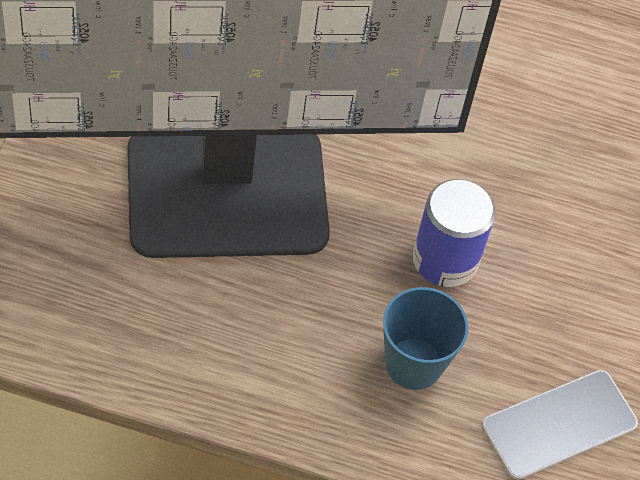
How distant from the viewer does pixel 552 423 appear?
66.60 inches

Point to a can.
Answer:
[453,232]

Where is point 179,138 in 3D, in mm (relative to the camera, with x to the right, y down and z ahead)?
(-159, -115, 1839)

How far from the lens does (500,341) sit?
5.734 ft

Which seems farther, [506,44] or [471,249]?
[506,44]

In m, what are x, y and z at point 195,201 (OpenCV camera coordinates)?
(-0.138, -0.043, 1.796)

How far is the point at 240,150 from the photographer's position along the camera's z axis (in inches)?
69.27

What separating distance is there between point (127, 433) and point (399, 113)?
104.9 centimetres

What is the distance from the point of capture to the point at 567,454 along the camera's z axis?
5.492 ft

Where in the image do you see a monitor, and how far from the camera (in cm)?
[235,99], 166.4 cm

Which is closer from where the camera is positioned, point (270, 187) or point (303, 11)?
point (303, 11)

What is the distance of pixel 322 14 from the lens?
5.119ft

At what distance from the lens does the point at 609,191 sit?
6.125ft

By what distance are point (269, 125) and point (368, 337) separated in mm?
250

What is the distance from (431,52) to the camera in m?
1.624

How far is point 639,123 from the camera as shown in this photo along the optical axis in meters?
1.924

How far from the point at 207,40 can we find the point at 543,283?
48.1 cm

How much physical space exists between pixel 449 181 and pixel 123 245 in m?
0.362

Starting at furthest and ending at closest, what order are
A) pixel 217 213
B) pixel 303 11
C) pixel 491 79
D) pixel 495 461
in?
pixel 491 79, pixel 217 213, pixel 495 461, pixel 303 11
